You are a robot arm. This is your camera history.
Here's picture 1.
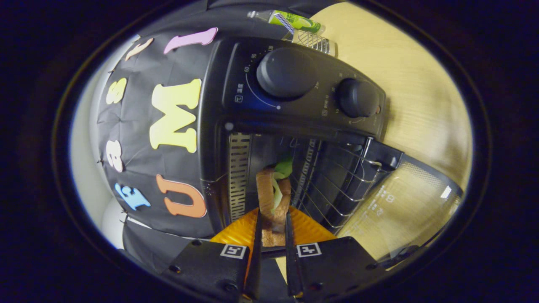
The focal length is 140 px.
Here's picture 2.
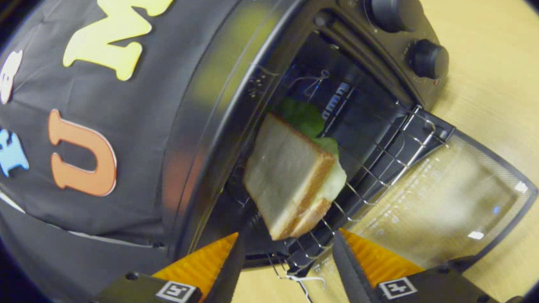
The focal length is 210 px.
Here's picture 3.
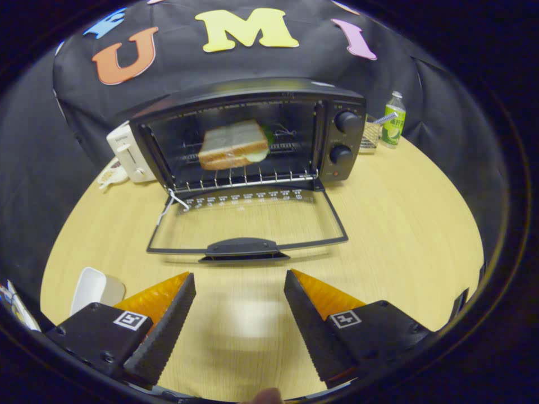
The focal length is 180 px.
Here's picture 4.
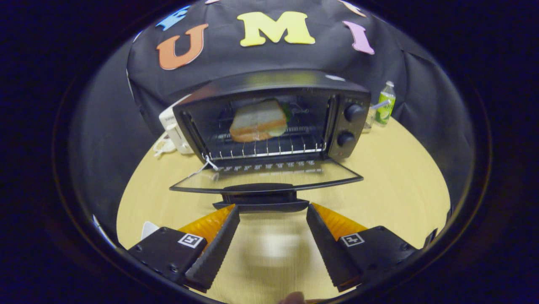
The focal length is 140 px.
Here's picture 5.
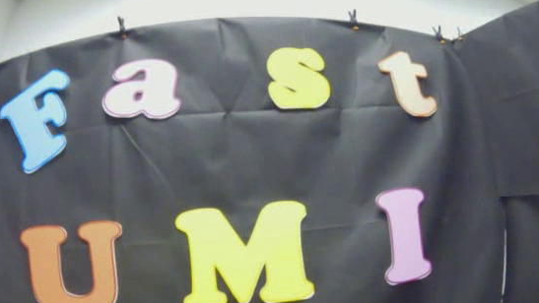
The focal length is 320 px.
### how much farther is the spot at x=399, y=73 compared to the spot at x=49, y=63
21.5 centimeters

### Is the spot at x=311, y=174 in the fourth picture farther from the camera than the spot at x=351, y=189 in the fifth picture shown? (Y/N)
N

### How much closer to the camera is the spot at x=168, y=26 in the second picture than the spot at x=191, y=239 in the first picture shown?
27.0 centimeters

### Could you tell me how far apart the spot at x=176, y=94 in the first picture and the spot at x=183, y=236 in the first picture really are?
101.0 centimeters

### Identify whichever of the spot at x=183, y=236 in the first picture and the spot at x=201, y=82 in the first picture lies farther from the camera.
the spot at x=183, y=236 in the first picture

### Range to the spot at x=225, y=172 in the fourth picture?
29.7 centimeters

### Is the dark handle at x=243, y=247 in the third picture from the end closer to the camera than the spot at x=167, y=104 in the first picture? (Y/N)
Y

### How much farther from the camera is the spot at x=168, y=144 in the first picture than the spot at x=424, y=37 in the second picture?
41.6 centimeters

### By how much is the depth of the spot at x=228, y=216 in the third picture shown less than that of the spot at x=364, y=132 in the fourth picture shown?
8.2 centimeters

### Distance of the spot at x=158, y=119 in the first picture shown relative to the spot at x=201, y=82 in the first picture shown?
29.8 centimeters

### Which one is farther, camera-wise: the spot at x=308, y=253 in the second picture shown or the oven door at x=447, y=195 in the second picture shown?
the spot at x=308, y=253 in the second picture shown

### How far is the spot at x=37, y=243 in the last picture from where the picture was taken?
69.2 centimeters

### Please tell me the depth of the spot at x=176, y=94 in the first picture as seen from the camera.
44.5 centimeters

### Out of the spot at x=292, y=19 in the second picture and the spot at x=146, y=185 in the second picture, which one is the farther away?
the spot at x=146, y=185 in the second picture

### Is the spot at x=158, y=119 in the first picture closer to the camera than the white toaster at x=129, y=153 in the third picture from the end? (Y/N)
N

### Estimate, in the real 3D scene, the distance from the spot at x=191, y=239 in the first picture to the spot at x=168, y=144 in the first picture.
74.7 centimeters

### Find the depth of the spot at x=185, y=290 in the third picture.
10.9 centimeters

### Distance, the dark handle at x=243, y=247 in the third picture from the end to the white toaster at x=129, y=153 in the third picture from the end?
31.8 centimeters

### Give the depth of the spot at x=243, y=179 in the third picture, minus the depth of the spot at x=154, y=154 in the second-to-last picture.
-5.7 centimeters

